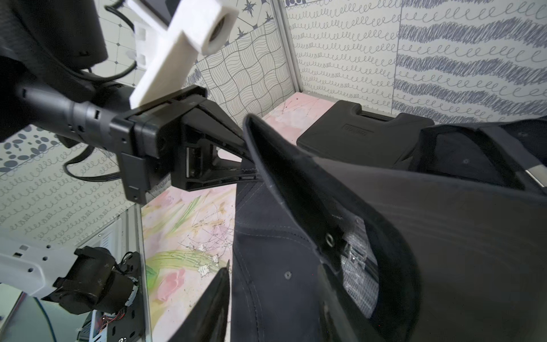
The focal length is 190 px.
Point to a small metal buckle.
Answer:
(353, 258)

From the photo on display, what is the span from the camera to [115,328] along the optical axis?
15.09 inches

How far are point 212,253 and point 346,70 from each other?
603mm

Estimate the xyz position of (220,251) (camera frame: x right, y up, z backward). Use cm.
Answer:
(-11.1, -17.5, -42.6)

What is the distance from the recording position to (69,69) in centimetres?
13.4

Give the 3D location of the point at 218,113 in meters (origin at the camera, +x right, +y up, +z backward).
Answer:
(-0.045, 0.043, -0.163)

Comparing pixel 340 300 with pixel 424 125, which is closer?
pixel 340 300

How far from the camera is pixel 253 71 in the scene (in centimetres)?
70.0

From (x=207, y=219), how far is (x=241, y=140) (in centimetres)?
40.2

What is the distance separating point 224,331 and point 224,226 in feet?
1.321

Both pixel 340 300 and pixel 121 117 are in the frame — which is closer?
pixel 340 300

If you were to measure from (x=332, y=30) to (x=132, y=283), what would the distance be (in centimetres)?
78.1

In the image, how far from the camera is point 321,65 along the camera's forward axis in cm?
65.8

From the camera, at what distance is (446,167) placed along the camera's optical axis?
325 mm

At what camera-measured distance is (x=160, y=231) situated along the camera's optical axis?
0.531 m

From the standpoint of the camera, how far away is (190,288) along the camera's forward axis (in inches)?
15.54

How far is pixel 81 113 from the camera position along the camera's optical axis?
0.144 meters

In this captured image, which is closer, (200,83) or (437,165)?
(437,165)
